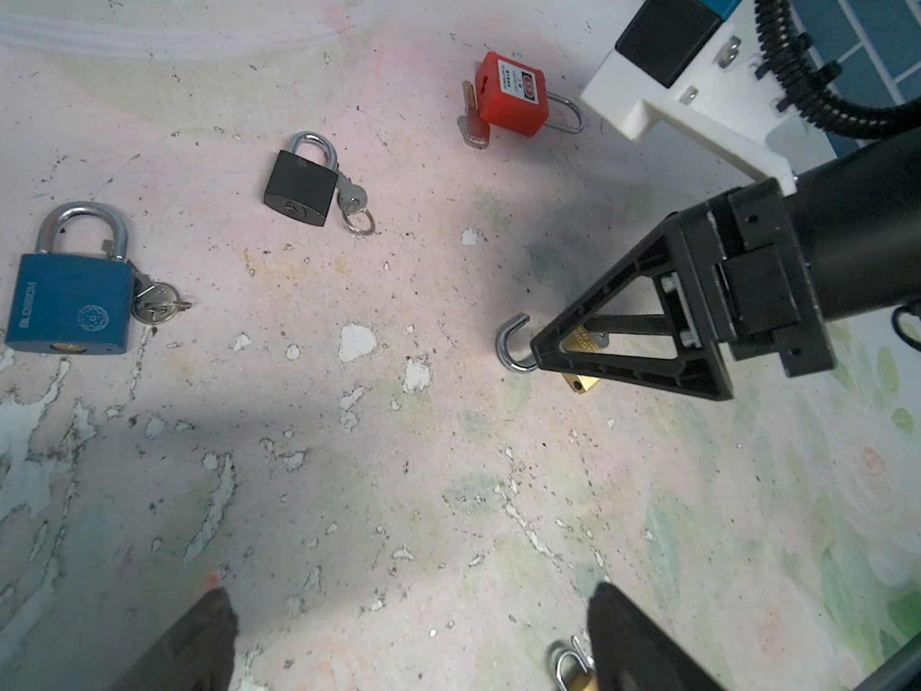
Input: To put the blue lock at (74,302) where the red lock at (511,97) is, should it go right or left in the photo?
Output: right
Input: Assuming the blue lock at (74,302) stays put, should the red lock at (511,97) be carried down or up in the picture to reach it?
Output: down
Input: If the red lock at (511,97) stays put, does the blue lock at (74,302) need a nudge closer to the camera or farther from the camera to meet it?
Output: farther
